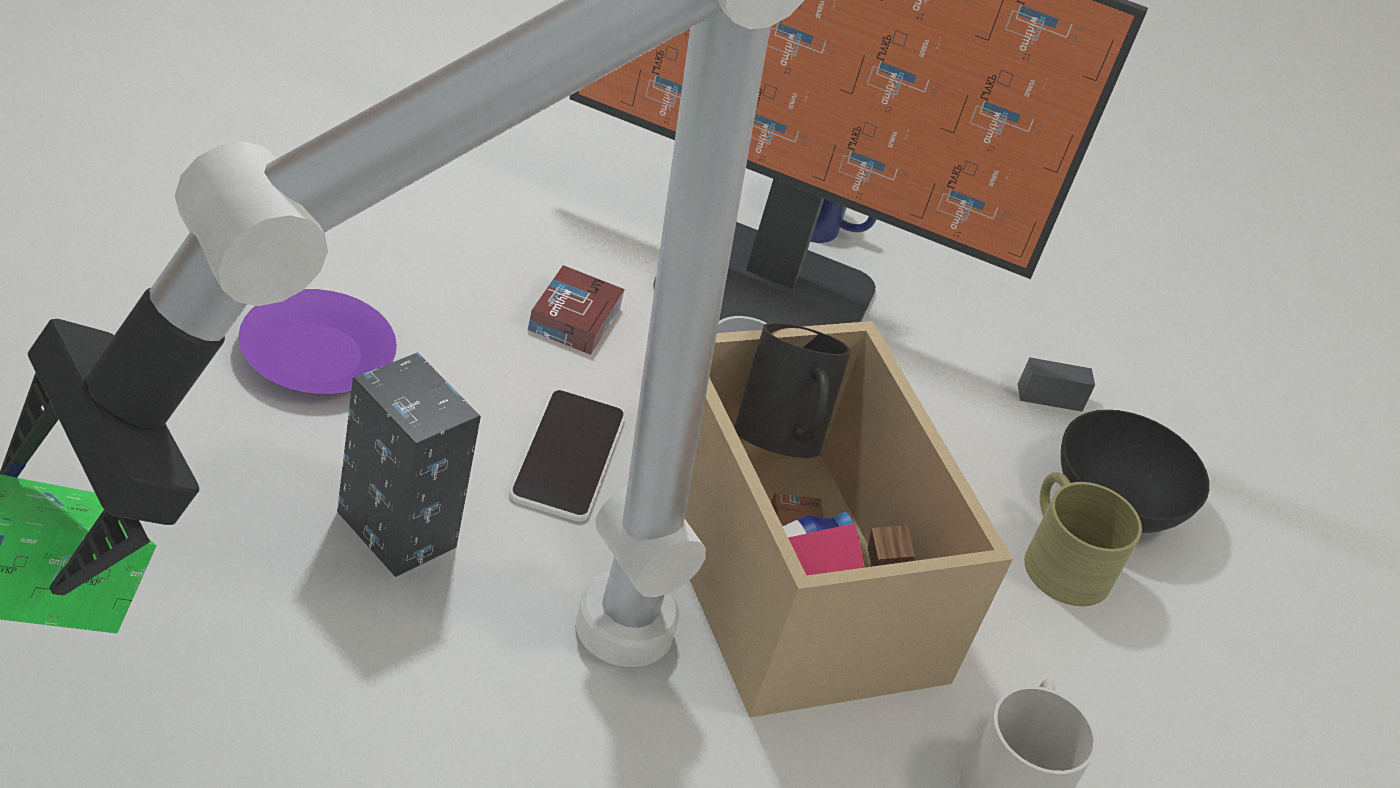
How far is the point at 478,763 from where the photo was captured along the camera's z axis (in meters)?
1.476

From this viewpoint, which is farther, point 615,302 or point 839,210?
point 839,210

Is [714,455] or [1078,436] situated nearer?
[714,455]

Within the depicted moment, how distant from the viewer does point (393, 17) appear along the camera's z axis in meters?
2.237

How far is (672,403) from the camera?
1.376 meters

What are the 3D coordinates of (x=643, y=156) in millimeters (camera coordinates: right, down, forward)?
(-66, -277, 2137)

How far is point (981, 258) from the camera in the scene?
1.882 meters

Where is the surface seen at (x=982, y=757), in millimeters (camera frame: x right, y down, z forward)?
(235, 302, 1522)

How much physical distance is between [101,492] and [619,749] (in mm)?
580

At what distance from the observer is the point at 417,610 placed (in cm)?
157.7

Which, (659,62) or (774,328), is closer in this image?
(774,328)

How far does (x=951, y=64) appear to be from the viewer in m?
1.762

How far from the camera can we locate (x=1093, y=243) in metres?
2.205

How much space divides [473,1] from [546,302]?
606 millimetres

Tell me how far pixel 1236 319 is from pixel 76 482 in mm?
1310

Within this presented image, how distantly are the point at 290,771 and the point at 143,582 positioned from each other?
0.225 m

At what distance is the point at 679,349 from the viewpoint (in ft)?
4.380
